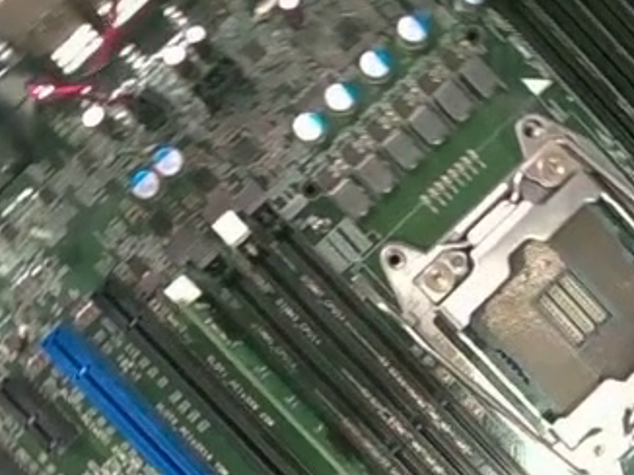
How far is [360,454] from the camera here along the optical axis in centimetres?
22.1

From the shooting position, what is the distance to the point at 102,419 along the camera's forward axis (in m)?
0.23

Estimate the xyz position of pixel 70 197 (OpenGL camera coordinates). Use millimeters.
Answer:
(-72, 11, -233)

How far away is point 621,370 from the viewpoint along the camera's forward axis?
21.7 centimetres

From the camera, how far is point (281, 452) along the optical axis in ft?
0.74

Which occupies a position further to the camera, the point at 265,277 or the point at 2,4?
the point at 265,277

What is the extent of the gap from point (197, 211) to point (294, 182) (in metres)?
0.03

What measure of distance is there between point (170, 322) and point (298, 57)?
0.09 meters

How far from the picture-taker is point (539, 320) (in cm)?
22.0

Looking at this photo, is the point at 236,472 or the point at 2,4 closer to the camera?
the point at 2,4

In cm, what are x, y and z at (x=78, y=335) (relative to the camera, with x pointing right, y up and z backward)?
(-7.0, -2.9, -22.9)

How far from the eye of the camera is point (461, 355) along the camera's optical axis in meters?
0.22

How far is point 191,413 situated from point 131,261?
48 millimetres

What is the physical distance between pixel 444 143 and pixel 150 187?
86 millimetres

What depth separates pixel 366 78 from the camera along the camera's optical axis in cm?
22.8

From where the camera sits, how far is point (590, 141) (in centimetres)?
22.5

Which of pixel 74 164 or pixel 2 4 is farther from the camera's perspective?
pixel 74 164

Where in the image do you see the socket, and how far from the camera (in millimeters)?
[574, 310], 219 millimeters
